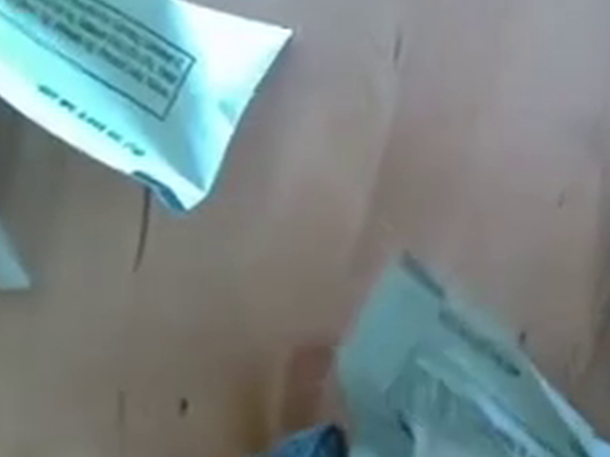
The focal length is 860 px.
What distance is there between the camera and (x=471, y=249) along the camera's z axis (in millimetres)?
102

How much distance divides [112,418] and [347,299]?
32mm

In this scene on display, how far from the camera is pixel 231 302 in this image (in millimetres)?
107

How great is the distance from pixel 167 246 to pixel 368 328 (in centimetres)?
2.6

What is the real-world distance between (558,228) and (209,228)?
42 mm

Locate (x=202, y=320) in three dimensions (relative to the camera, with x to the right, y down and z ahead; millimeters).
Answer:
(-12, 11, 107)

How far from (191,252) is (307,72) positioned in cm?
2.5

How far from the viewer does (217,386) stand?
107 mm

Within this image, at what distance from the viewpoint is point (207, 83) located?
0.313 feet

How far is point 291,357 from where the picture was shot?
0.11 meters

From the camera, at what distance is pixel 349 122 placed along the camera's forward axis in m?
0.10

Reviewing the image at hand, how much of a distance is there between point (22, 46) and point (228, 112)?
20 millimetres

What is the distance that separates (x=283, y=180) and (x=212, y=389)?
27 millimetres

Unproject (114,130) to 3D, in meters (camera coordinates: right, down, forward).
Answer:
(-0.018, -0.009, 0.093)

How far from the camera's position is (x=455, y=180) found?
10.3cm

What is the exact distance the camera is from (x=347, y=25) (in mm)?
105

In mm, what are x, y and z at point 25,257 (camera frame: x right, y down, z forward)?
(-33, 4, 111)

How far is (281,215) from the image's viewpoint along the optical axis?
106 mm
